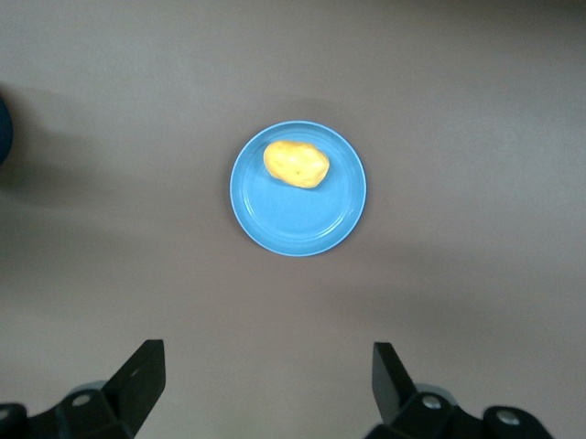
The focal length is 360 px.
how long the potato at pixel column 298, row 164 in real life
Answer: 9.0 centimeters
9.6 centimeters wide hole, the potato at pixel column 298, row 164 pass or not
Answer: Yes
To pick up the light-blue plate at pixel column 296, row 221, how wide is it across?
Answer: 19.9 centimeters
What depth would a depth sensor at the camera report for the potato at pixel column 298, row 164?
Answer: 47.6 centimeters
